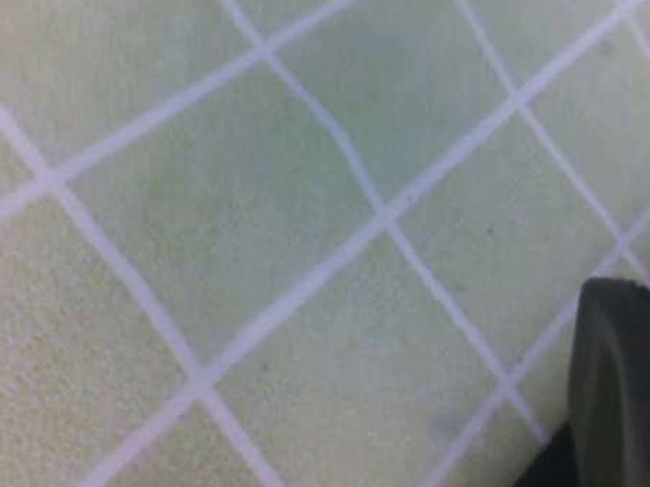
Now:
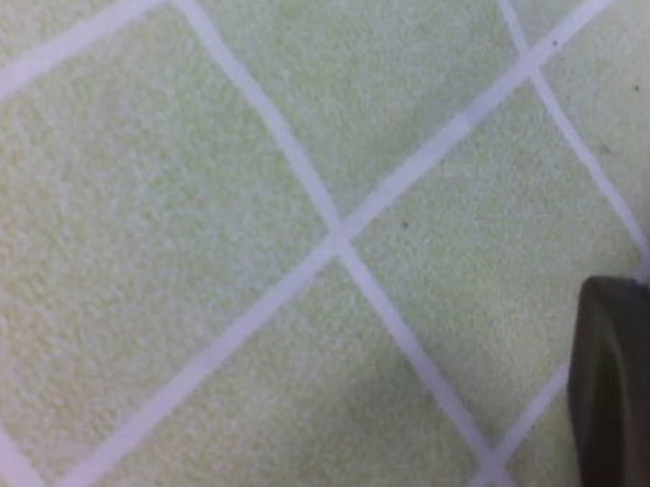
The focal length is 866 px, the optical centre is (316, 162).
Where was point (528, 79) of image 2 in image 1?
[384, 231]
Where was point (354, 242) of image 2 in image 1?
[215, 385]
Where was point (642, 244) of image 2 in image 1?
[497, 371]
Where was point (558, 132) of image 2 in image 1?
[413, 277]
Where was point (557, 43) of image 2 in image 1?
[410, 199]
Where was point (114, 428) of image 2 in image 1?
out of view
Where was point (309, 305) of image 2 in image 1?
[170, 445]
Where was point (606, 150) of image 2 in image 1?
[461, 289]
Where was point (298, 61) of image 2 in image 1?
[163, 233]
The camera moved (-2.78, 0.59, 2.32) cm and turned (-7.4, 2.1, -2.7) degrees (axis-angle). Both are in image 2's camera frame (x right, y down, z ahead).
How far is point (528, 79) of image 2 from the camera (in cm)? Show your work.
Match in image 1: (384, 231)
Lens distortion: small
With the camera's turn undone = (384, 231) rotated by (7.4, -2.1, 2.7) degrees = (351, 121)
Shift in x = 351 - 528 = -177 px
Pixels from centre = 351 - 316 = 35 px
Depth = (focal length * move right - pixels from centre * move ahead) / shift = (866 * (-2.78) - 35 * 2.32) / (-177) = (-2407.48 - 81.2) / (-177) = -2488.68 / (-177) = 14.1 cm
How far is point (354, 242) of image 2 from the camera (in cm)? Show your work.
Match in image 1: (215, 385)
Lens distortion: small
With the camera's turn undone = (215, 385) rotated by (7.4, -2.1, 2.7) degrees = (178, 264)
Shift in x = 178 - 354 = -176 px
Pixels from centre = 178 - 316 = -138 px
Depth = (focal length * move right - pixels from centre * move ahead) / shift = (866 * (-2.78) - (-138) * 2.32) / (-176) = (-2407.48 - (-320.16)) / (-176) = -2087.32 / (-176) = 11.9 cm
